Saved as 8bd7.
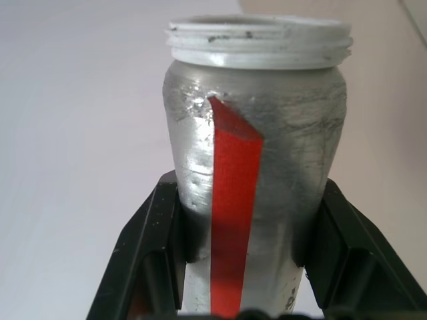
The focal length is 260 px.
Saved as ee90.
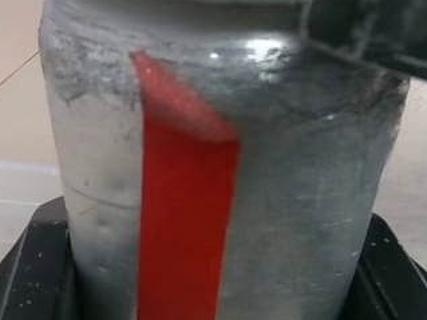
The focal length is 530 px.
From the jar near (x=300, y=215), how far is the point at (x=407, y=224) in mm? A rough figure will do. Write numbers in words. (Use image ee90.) two hundred ninety-seven millimetres
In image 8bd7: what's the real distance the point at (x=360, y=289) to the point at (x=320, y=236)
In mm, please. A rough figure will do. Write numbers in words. fifteen millimetres
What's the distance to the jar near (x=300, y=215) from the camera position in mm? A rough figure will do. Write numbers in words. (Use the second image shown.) fifty-nine millimetres
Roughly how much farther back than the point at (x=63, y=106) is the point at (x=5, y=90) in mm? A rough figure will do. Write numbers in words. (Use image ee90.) three hundred seventy-four millimetres
